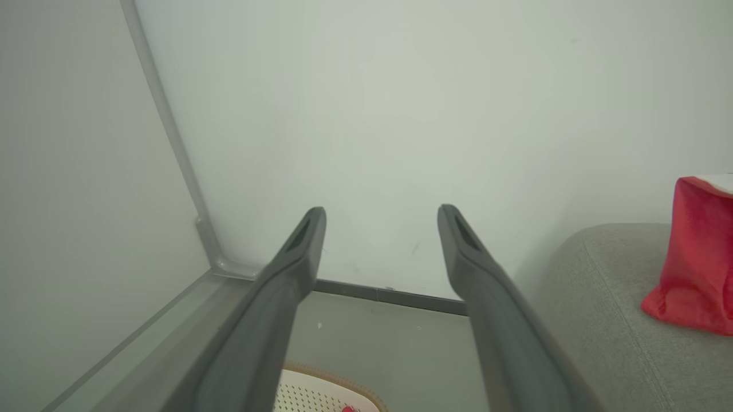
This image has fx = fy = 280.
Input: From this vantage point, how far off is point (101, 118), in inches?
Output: 21.9
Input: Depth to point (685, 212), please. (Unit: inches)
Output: 10.3
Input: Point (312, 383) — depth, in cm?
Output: 47.0
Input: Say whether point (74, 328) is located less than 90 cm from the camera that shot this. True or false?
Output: true
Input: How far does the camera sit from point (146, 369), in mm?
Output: 645
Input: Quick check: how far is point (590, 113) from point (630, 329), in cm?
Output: 31.3
